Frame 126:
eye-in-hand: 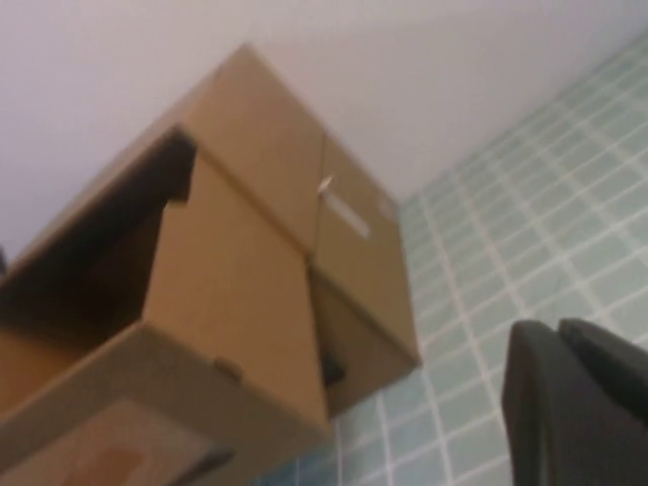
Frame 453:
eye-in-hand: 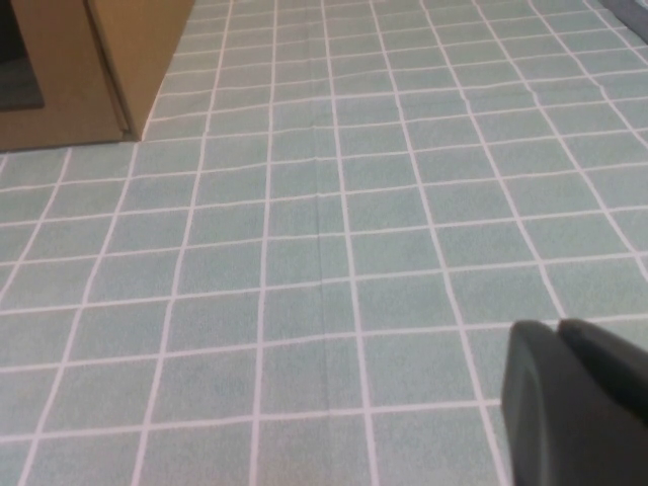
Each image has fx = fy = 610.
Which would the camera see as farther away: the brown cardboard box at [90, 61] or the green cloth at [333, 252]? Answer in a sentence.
Between the brown cardboard box at [90, 61] and the green cloth at [333, 252], the object deeper in the scene is the brown cardboard box.
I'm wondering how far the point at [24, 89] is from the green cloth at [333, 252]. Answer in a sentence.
From the green cloth at [333, 252] to the point at [24, 89] it is 24.7 cm.
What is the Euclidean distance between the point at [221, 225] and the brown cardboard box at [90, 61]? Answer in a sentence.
distance from the point at [221, 225] to the brown cardboard box at [90, 61] is roughly 14.6 cm
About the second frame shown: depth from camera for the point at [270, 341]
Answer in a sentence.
The point at [270, 341] has a depth from the camera of 29.1 cm.
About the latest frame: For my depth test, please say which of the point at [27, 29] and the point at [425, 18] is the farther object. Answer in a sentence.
Depth comparison of the point at [27, 29] and the point at [425, 18]: the farther is the point at [425, 18].
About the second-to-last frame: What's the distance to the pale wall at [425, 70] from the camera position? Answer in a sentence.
The pale wall at [425, 70] is at a depth of 69.9 cm.
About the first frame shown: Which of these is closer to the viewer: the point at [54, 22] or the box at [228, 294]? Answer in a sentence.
Of the point at [54, 22] and the box at [228, 294], the one in front from the camera's view is the box at [228, 294].
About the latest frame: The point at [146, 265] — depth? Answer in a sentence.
The camera sees the point at [146, 265] at a depth of 34.3 cm.
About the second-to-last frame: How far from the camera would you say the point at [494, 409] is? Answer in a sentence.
The point at [494, 409] lies at roughly 42.4 cm from the camera.
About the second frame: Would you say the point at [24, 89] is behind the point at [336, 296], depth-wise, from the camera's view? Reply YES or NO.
YES
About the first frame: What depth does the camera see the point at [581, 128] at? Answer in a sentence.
In camera coordinates, the point at [581, 128] has a depth of 63.0 cm.
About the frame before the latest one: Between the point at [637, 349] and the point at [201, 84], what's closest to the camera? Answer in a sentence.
Of the two, the point at [637, 349] and the point at [201, 84], the one nearest the camera is the point at [637, 349].
